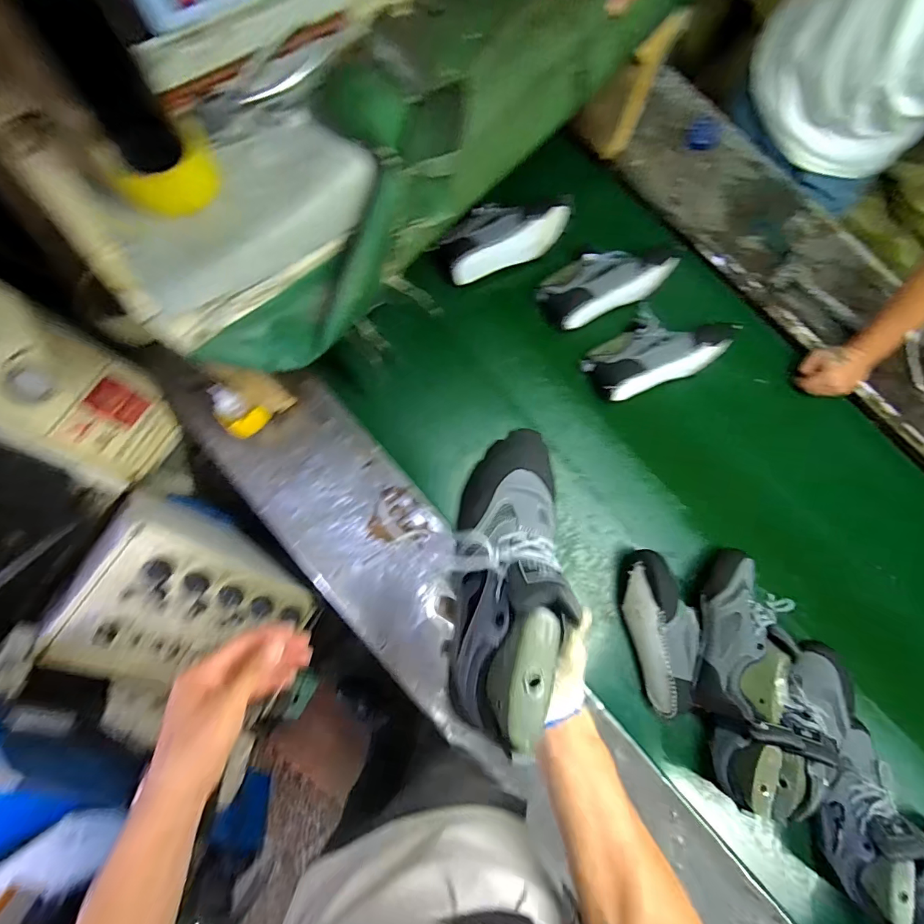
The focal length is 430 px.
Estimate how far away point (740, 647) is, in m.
0.665
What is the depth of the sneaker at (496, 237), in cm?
86.3
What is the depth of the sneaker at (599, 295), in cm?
85.9
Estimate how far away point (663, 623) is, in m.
0.712
